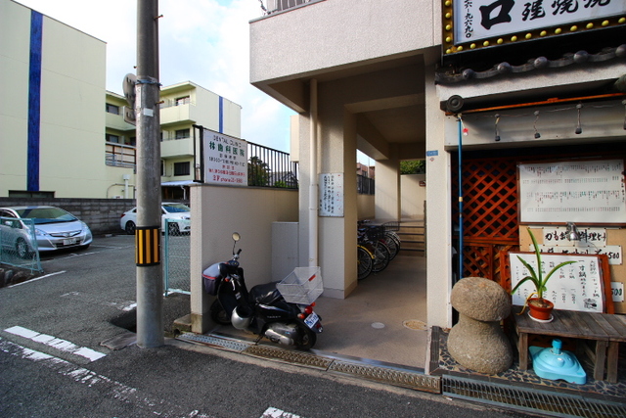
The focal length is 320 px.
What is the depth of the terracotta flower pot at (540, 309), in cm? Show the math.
Endpoints: (527, 306), (553, 306)
Actual span ≈ 25.9 cm
Span in pixels = 553 - 527 = 26 px
Distance = focal length × actual span / span in pixels = 320 × 25.9 / 26 = 318.8 cm
